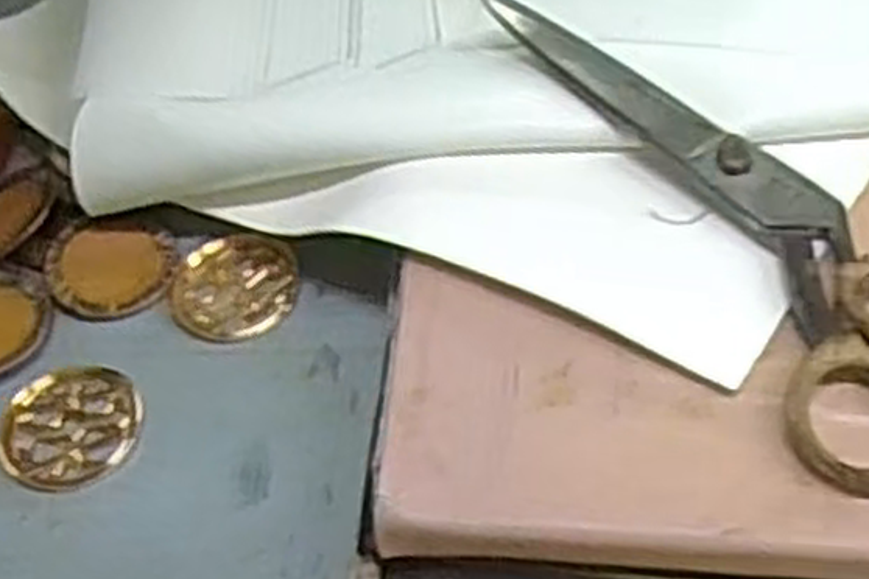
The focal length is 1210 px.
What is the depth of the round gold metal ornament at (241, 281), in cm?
44.0
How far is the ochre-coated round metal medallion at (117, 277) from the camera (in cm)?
44.3
